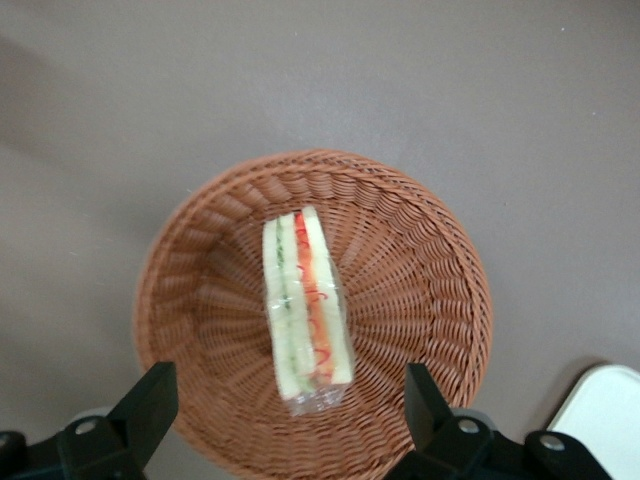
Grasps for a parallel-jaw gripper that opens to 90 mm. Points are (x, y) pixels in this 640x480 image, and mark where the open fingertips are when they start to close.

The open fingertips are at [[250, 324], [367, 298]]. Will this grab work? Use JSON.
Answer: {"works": true}

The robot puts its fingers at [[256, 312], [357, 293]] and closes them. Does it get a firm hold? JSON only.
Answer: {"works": true}

